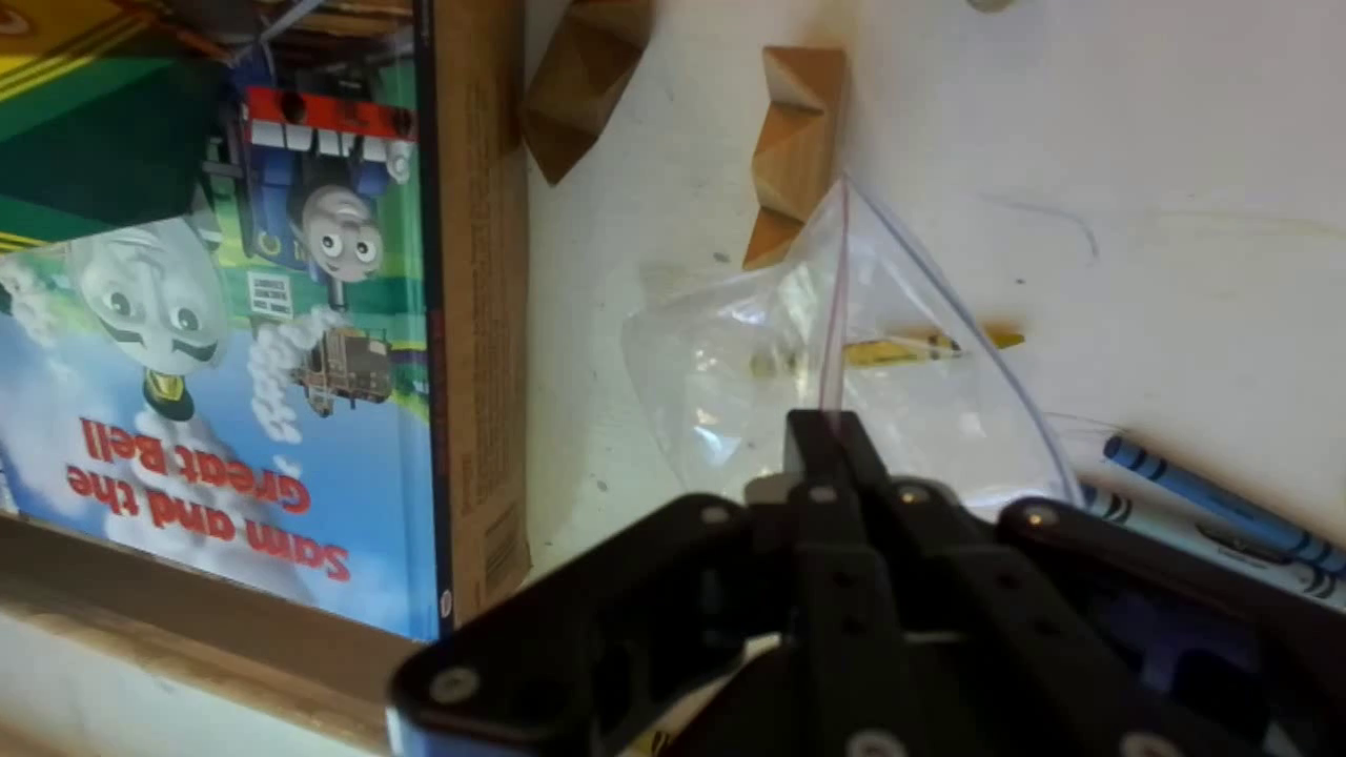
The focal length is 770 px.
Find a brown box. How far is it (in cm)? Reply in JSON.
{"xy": [485, 262], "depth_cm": 24.5}
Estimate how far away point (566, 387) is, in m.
0.29
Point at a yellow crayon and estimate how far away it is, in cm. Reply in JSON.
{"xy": [916, 348], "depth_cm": 24.1}
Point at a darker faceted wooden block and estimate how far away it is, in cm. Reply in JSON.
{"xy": [585, 88], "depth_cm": 23.1}
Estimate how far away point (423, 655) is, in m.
0.09
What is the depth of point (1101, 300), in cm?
22.8
